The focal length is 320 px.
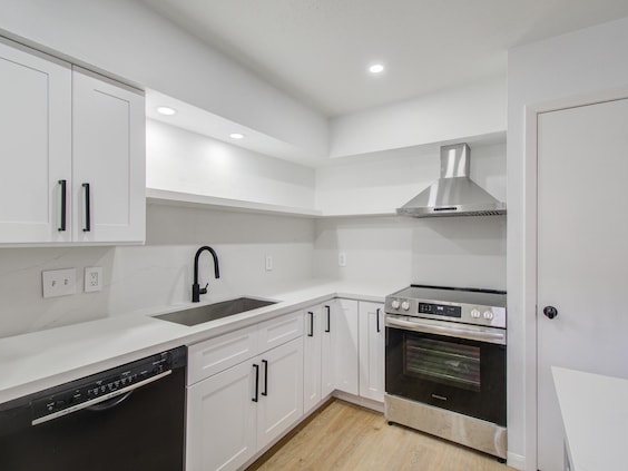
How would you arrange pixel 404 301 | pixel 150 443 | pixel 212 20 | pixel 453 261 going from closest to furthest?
pixel 150 443, pixel 212 20, pixel 404 301, pixel 453 261

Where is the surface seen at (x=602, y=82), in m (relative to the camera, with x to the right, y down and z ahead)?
(1.53, -0.81, 1.60)

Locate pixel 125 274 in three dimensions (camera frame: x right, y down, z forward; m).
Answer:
(-1.06, 0.22, 1.85)

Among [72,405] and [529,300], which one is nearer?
[72,405]

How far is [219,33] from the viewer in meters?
1.80

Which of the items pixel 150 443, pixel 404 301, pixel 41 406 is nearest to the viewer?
pixel 41 406

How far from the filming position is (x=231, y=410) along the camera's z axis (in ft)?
5.49

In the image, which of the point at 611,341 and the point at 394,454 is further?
the point at 394,454

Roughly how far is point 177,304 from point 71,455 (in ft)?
3.29

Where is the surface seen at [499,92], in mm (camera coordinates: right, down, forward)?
(1312, -1006, 2177)

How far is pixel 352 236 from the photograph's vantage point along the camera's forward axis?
125 inches

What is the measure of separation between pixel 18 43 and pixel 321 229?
255cm

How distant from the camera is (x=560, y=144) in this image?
1.71 m

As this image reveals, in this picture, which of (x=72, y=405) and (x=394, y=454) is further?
(x=394, y=454)

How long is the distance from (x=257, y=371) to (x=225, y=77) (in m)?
1.78

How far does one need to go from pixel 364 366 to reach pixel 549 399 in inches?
45.7

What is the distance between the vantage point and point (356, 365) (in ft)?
8.00

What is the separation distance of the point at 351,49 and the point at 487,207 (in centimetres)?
130

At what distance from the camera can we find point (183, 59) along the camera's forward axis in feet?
5.81

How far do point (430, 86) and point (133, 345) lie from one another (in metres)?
2.47

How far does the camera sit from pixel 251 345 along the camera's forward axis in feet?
5.88

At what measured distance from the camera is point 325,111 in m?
2.85

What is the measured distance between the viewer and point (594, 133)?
1626 mm
